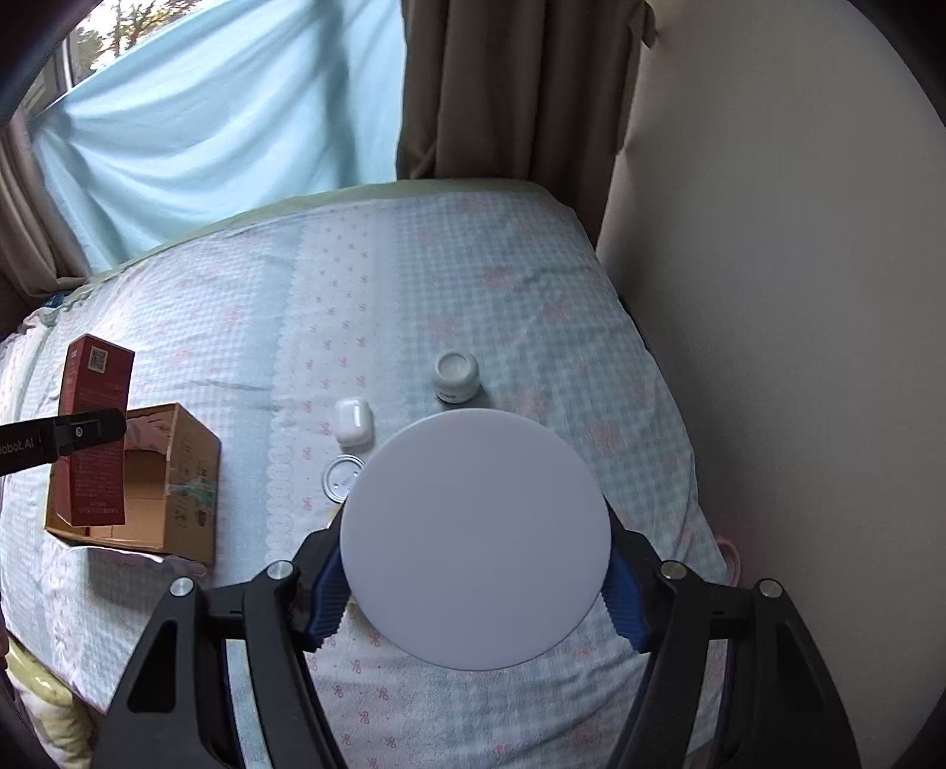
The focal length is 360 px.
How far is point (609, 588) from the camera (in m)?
0.083
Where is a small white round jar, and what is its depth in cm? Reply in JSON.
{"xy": [456, 376], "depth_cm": 39.5}
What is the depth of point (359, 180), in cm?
84.3
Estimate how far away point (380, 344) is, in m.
0.465
